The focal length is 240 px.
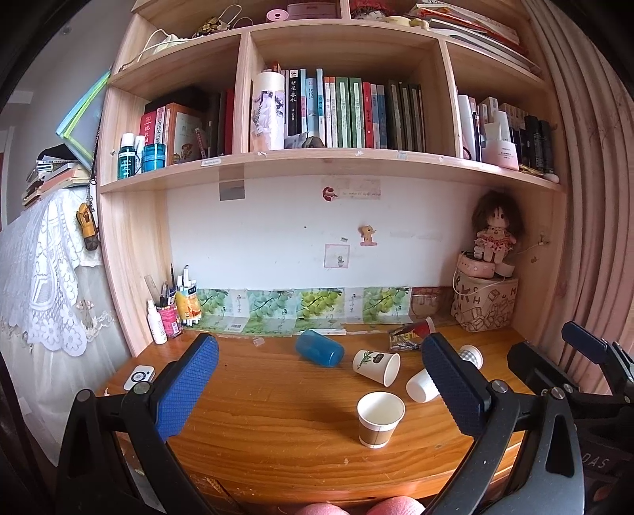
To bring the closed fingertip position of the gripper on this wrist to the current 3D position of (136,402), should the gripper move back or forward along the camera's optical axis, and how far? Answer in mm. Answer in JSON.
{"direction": "back", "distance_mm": 76}

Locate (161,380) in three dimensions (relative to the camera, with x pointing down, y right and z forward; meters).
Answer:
(0.043, -0.058, 0.070)

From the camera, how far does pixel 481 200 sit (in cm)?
63.8

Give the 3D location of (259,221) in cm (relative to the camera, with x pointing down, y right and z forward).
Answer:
(-12.7, -17.0, 69.1)

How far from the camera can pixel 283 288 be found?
74.2 cm

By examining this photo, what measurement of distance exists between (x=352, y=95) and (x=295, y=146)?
0.207m

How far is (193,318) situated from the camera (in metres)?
0.692

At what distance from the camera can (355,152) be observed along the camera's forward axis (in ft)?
1.174

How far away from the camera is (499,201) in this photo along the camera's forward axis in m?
0.575

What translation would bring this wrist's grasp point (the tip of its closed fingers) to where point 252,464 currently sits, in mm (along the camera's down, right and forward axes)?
(275, -102, 145)

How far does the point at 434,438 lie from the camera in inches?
11.90

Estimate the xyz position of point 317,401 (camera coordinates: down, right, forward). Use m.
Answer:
(0.266, -0.002, 0.421)

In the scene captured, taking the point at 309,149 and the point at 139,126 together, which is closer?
the point at 309,149

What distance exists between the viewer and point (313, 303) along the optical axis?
75.1 centimetres

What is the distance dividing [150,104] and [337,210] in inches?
26.04

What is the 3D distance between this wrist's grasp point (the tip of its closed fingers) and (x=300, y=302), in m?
0.629

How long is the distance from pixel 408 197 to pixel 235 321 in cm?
65.8

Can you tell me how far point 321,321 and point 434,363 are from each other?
0.666m

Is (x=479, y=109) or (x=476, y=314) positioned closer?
(x=479, y=109)

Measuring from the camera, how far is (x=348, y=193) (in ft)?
2.177

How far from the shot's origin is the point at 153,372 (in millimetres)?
443

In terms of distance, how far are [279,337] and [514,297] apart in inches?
28.95

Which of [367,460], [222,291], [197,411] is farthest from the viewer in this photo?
[222,291]

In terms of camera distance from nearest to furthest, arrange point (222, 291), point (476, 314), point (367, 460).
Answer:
point (367, 460), point (476, 314), point (222, 291)

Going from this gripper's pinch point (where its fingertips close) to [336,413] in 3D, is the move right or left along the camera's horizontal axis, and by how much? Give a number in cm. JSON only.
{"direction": "right", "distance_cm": 3.4}

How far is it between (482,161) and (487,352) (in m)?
0.476
